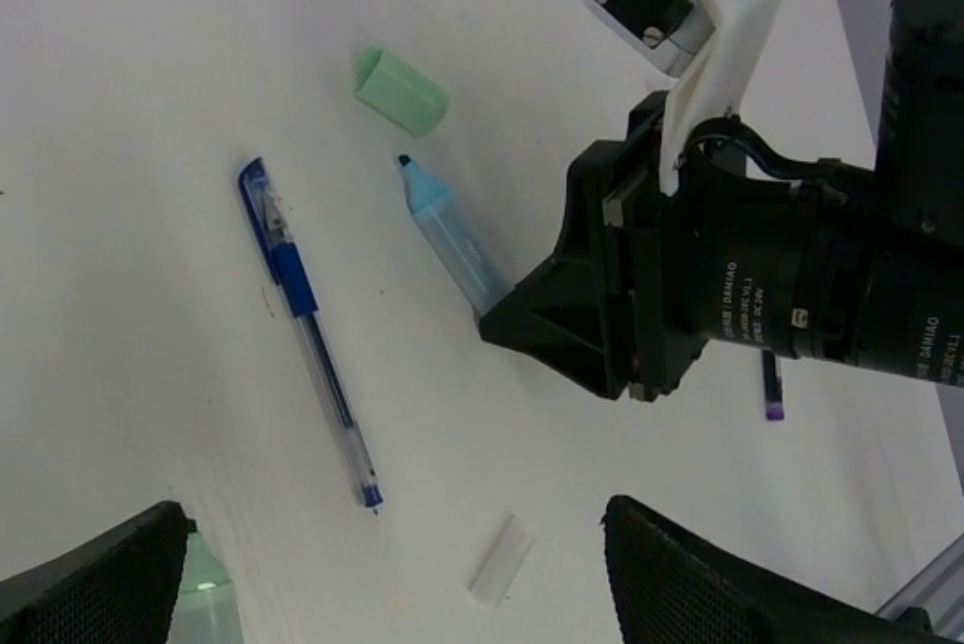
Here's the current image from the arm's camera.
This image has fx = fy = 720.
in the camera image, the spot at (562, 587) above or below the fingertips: Below.
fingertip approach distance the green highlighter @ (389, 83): 9.3 inches.
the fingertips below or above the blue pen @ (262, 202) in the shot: Below.
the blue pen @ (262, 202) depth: 11.4 inches.
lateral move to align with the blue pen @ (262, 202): 2.1 inches left.
